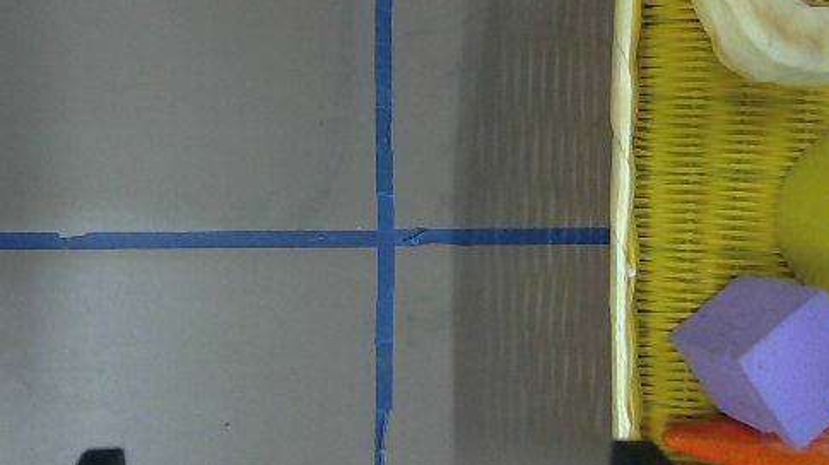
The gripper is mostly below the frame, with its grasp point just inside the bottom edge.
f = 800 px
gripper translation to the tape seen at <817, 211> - Right: 26.6 centimeters / up: 0.8 centimeters / forward: 27.3 centimeters.
